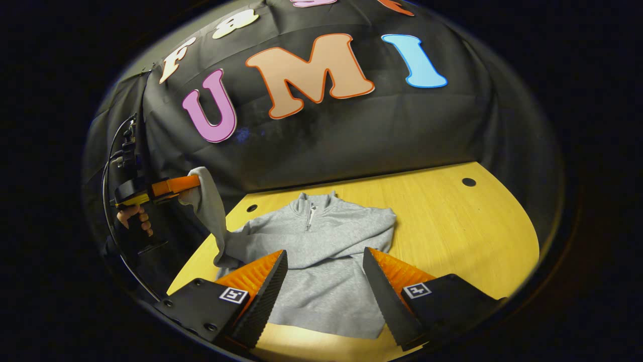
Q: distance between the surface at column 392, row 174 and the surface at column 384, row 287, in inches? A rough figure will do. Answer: 22 inches.
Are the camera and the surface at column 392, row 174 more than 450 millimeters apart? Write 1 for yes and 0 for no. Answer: 1
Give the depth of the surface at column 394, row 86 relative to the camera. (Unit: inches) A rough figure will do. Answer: 16 inches.
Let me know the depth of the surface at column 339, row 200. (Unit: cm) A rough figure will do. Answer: 50 centimeters.
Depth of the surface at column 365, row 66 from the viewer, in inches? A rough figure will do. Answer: 15 inches.
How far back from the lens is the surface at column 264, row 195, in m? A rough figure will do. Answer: 0.74 meters.
